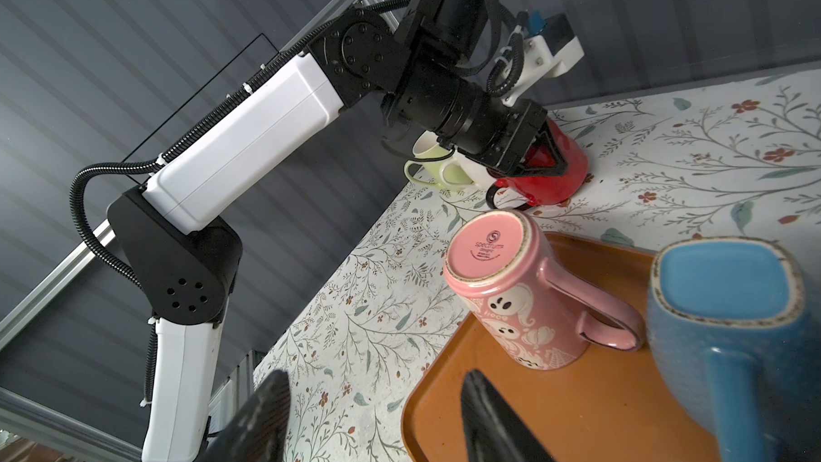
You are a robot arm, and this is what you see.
Suppose a sheet of paper hides the photo's right half. Would most of the handle near <731, 368> be hidden? -> yes
Say the tray near <601, 411> is blown leftward. Does it drift toward the middle or the edge of the image? -> the middle
If I nudge the blue mug near <737, 313> horizontally to decrease its separation from the gripper, does it move left or right? -> left
Which way should the camera turn, left or right, for the blue mug near <737, 313> to leave the frame before whatever is at the centre of the current view does? -> left
